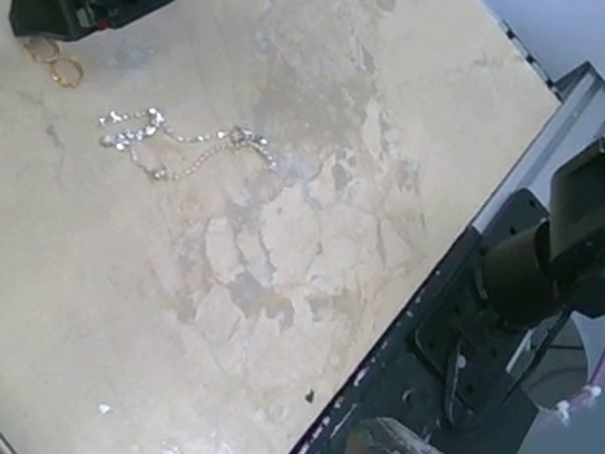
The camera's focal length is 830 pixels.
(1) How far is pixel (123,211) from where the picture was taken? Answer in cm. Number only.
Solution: 48.3
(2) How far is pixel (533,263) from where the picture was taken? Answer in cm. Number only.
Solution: 57.3
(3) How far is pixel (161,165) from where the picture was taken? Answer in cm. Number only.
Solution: 51.0
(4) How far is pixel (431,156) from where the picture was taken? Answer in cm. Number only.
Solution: 65.8
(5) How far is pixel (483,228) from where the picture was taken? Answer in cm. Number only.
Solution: 66.0
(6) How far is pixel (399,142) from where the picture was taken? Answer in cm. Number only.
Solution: 64.3
